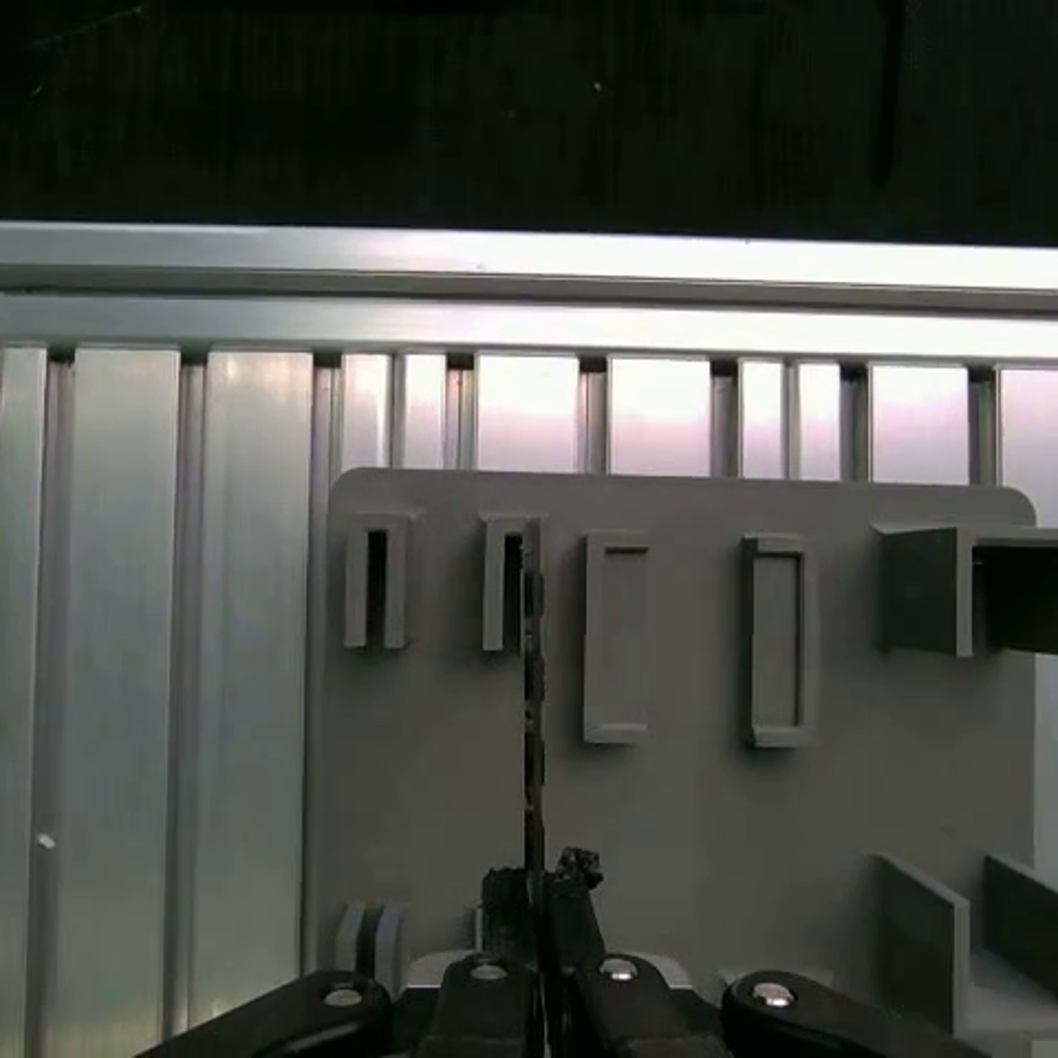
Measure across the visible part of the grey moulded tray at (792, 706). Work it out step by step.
Actual span ≈ 21.0 cm
Opposite edges: (312, 743), (1033, 766)
Span in the image = √((1033 − 312)² + (766 − 743)²) = 721 px
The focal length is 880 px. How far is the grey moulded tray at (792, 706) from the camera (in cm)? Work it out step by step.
Depth = focal length × actual span / span in the image = 880 × 21.0 / 721 = 25.6 cm
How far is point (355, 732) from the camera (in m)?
0.250
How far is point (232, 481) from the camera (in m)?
0.257
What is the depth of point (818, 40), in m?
1.105
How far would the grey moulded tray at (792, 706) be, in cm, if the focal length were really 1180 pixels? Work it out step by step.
Depth = focal length × actual span / span in the image = 1180 × 21.0 / 721 = 34.4 cm
